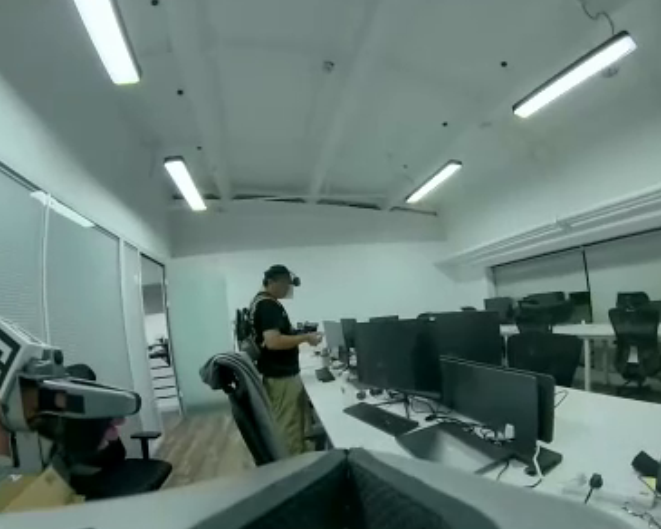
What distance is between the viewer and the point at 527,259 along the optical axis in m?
3.974

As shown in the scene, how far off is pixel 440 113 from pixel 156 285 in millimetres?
4616

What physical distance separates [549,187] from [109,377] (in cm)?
547.4

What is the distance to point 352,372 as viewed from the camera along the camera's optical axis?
2264mm

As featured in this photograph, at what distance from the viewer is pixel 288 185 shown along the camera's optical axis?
493.7cm

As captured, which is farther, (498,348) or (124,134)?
(124,134)

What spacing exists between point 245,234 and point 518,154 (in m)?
4.576

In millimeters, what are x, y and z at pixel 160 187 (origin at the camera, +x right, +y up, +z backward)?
(-2662, 1283, -3993)

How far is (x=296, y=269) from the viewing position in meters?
4.785

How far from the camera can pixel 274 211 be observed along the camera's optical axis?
506.1cm

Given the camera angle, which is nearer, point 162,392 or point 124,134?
point 124,134

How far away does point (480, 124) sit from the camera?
302.6 centimetres

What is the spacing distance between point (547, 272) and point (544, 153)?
5.884 feet

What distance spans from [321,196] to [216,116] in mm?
2303

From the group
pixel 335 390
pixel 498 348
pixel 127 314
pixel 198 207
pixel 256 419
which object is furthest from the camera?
pixel 198 207

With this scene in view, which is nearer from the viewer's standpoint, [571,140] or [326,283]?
[571,140]

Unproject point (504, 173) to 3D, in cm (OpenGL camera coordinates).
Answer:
(271.1, 154.7, -388.4)

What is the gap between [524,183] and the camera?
3513 mm

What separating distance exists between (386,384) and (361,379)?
0.238 meters

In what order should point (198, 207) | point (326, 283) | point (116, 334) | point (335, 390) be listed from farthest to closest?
point (326, 283) > point (198, 207) > point (116, 334) > point (335, 390)

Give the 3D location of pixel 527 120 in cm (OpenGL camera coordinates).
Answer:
(238.1, 189.4, -282.8)

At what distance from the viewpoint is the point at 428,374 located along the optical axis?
110.3 cm

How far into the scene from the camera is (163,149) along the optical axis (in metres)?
3.459
